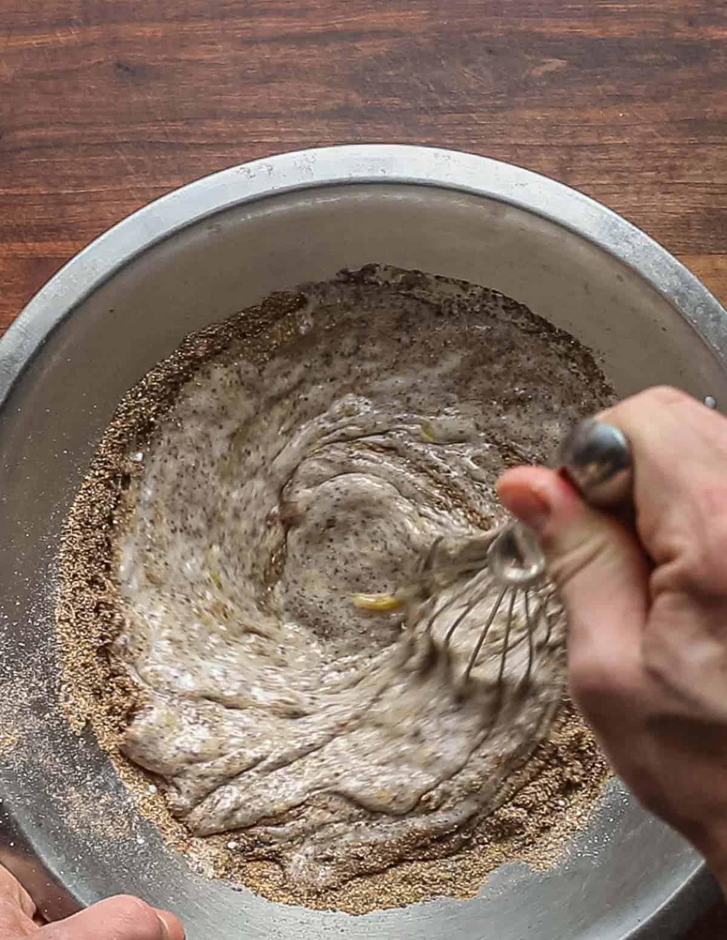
I'm curious how wide the whisk handle seen at 597,463 is. (Unit: millimetres) Tell me briefly.
The real-world width of the whisk handle seen at 597,463 is close to 26 mm.

How far is the whisk handle seen at 597,463 from where the picture was taken in millimetres? Tell me briefly.
From the lens, the whisk handle seen at 597,463 is about 409 mm away.

